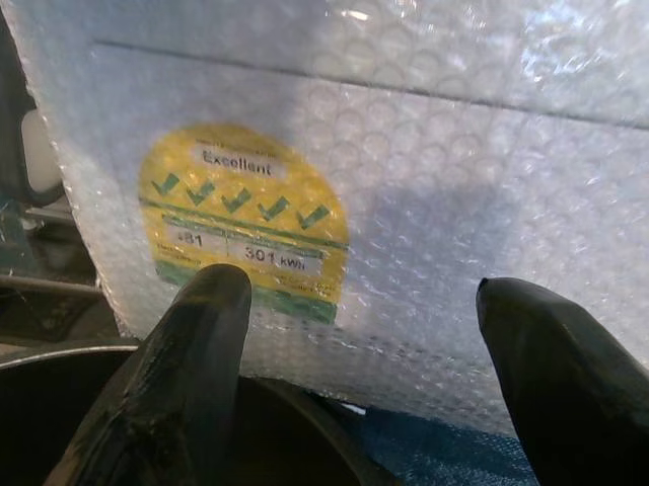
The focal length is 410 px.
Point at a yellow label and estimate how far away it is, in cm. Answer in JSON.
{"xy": [243, 224], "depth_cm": 16.2}
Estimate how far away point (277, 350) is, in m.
0.21
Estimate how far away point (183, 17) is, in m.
0.12
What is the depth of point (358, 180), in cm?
14.0
